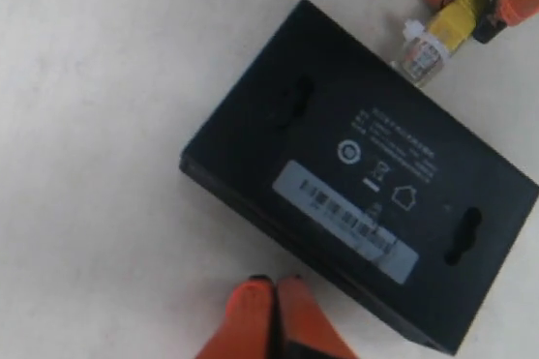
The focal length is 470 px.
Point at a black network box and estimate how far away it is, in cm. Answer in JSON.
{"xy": [359, 170], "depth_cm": 12.0}
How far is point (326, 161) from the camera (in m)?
0.118
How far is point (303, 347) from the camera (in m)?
0.083
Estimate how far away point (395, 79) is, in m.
0.126
